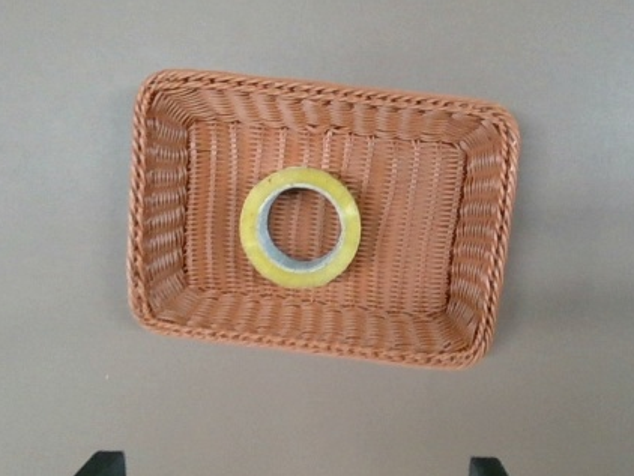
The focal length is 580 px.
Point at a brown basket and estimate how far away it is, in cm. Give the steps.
Location: (425, 164)
Edges: (131, 198), (506, 238)
Span in pixels = sqrt((506 - 131)**2 + (238 - 198)**2) = 377 px
True span ~ 34.2 cm
Distance from the camera = focal length * true span / span in pixels = 580 * 34.2 / 377 = 52.6 cm
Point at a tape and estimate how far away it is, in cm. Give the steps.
Location: (281, 269)
Edges: (300, 167), (300, 287)
Span in pixels = 287 - 167 = 120 px
True span ~ 11.3 cm
Distance from the camera = focal length * true span / span in pixels = 580 * 11.3 / 120 = 54.6 cm
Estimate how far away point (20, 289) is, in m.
0.618
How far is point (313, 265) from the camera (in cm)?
56.4
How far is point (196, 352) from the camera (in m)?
0.621
